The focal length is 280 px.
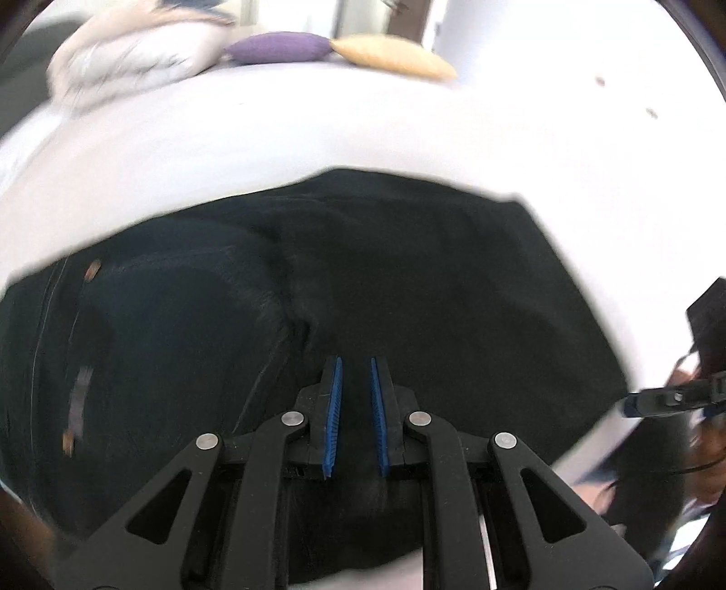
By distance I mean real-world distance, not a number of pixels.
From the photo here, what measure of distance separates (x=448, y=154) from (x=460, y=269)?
0.255 metres

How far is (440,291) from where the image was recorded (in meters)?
0.166

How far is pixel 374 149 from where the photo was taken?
32.1 cm

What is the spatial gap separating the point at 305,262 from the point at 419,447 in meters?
0.122

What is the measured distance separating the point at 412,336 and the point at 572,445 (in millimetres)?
121

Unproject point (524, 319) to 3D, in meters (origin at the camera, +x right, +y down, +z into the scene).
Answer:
(0.110, 0.016, 0.158)

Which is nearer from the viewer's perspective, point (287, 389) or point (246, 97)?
point (287, 389)

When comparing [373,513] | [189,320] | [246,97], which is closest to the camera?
[373,513]

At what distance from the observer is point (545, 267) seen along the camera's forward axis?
0.204 metres

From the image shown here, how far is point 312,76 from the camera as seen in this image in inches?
20.97

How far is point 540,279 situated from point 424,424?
0.185m

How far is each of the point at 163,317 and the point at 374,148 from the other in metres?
0.306

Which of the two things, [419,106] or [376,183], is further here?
[419,106]

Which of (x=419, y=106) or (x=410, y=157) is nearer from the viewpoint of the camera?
(x=410, y=157)

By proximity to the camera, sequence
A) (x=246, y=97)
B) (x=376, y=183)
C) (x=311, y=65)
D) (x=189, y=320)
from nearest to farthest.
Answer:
1. (x=189, y=320)
2. (x=376, y=183)
3. (x=246, y=97)
4. (x=311, y=65)

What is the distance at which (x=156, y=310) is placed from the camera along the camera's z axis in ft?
0.427

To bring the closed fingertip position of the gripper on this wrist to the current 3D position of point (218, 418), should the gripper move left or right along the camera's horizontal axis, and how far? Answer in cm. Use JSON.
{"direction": "left", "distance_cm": 6.0}

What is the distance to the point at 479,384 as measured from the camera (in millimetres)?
131

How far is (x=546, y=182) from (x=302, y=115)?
0.409 meters

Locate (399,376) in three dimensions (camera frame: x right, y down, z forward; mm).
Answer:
(21, 39, 130)

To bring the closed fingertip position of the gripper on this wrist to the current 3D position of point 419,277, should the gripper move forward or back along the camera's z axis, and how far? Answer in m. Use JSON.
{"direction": "forward", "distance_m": 0.039}

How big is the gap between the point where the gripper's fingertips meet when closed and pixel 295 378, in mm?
29

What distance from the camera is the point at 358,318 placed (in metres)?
0.144

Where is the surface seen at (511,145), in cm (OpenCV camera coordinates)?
(30.1, -29.0, 42.5)

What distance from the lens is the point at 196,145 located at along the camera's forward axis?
288 millimetres

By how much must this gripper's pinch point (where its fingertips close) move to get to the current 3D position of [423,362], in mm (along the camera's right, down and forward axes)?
(35, -1, 6)

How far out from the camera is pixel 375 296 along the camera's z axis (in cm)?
15.5
